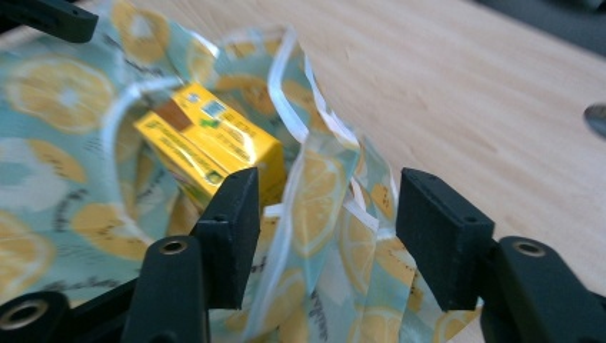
- the spot at pixel (575, 25)-the spot at pixel (270, 142) closer to camera: the spot at pixel (270, 142)
- the carton depth value: 146 millimeters
- 3D dist the spot at pixel (570, 132) to the spot at pixel (512, 116): 51 millimeters
